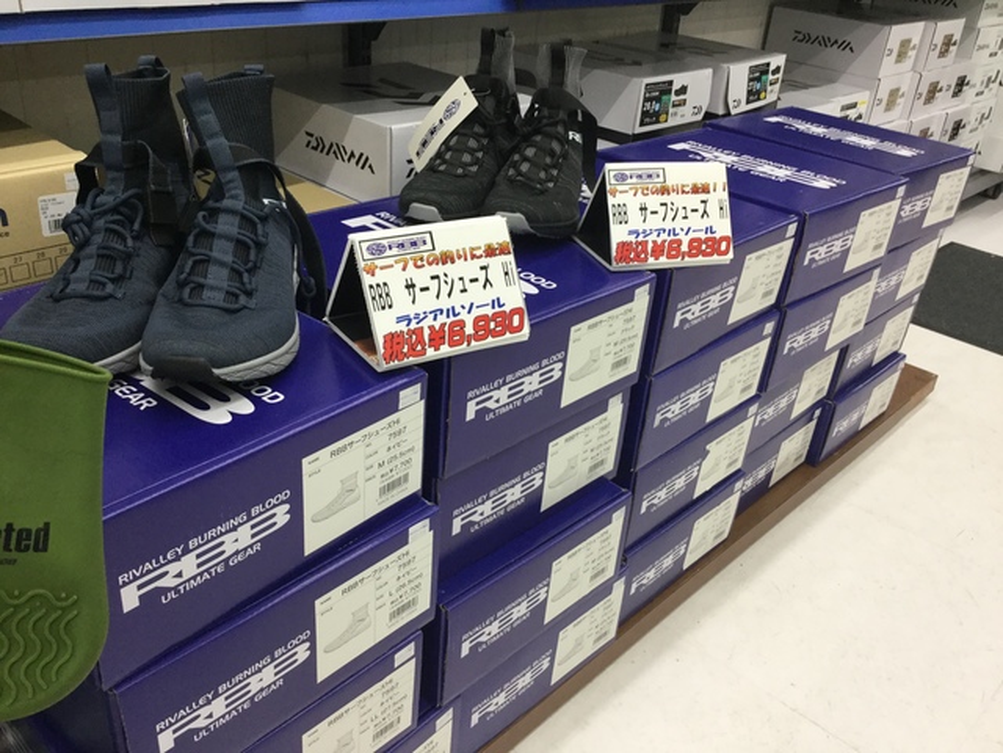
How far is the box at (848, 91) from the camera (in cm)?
233.3
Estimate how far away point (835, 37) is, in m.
2.335
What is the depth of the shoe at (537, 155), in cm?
111.1
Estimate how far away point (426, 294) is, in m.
0.668
